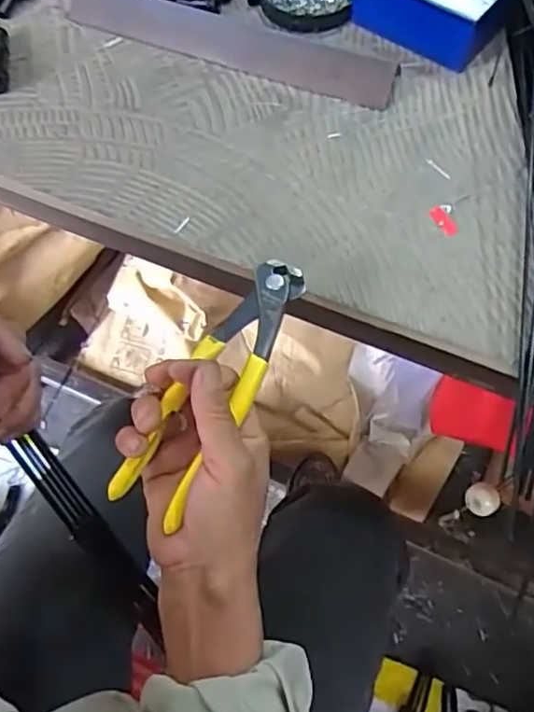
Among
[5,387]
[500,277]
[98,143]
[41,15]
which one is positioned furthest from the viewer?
[41,15]

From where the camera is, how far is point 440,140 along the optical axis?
471 mm

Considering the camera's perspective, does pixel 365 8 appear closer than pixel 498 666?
Yes

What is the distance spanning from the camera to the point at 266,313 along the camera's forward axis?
0.368m

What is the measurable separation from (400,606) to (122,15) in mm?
964

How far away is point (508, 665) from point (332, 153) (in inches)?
36.53

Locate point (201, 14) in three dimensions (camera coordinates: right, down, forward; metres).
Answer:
(-0.054, -0.281, 0.508)

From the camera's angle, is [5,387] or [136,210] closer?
[5,387]

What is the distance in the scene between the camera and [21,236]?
0.941 metres

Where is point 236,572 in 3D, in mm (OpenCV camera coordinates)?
(-15, 107, 316)

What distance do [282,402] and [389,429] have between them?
19.7 centimetres

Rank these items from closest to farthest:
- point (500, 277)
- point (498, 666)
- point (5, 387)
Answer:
point (5, 387), point (500, 277), point (498, 666)

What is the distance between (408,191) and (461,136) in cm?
7.2

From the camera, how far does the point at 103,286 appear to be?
1.267 m

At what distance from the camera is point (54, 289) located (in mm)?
1093

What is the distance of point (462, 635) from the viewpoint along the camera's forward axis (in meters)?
1.069

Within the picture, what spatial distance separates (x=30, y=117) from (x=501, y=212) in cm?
36.9

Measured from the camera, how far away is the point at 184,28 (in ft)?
1.693

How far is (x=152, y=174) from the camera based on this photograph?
464 mm

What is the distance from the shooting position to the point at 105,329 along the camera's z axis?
3.860 feet

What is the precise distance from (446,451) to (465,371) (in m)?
0.782

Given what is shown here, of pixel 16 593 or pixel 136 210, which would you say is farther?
pixel 16 593

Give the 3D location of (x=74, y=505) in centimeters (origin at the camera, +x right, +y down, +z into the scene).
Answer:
(-14.0, 10.8, 45.7)
